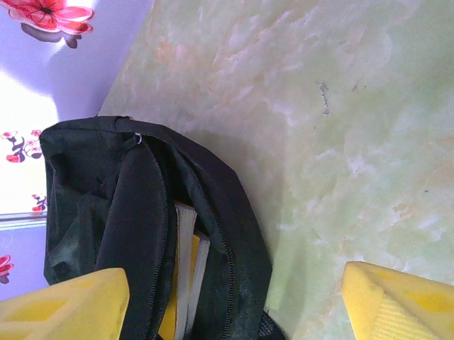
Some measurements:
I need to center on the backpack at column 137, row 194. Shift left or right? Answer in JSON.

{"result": "left"}

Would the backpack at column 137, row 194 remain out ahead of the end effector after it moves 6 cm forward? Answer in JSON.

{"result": true}

